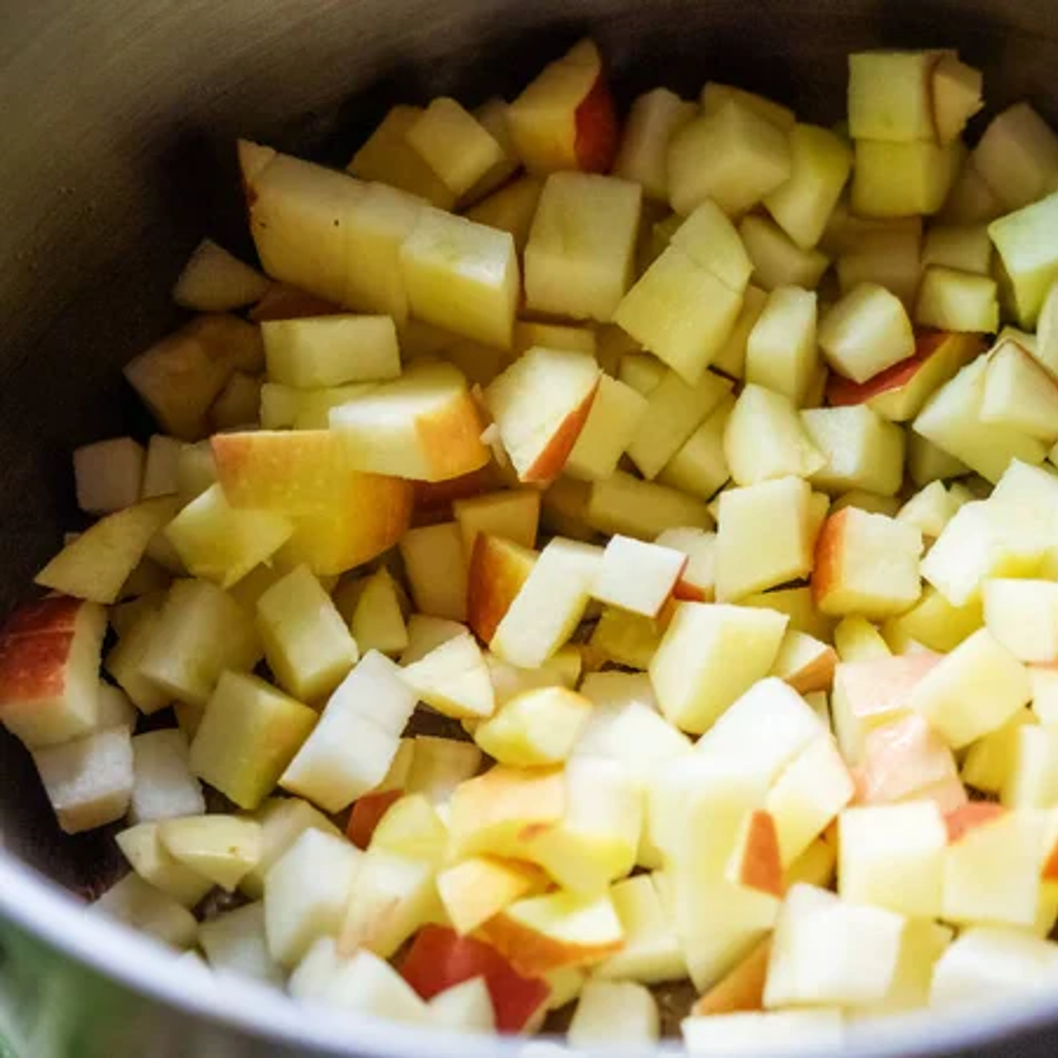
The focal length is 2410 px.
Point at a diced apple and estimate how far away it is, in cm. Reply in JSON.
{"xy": [1049, 248], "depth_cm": 31.9}
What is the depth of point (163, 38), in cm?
30.9
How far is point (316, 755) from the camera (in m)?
0.289
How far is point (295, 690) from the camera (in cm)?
30.0
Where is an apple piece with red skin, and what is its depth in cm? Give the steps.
Position in the image: (471, 962)
Opposite edges: (407, 948), (546, 1012)
Size in pixels = √((546 - 407)² + (1012 - 948)²) = 153 px
Actual size ≈ 1.7 cm
Distance = focal length × actual size / size in pixels = 2410 × 1.7 / 153 = 26.8 cm
